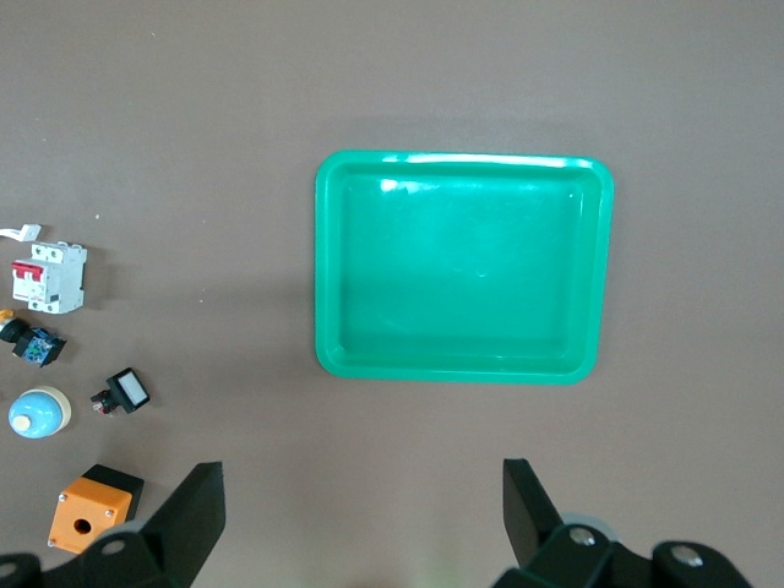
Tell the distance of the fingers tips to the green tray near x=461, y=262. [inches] 16.8 in
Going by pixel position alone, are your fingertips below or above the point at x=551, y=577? above
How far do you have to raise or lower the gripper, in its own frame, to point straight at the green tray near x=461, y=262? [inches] up by 2.0 in
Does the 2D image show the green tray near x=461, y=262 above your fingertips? yes
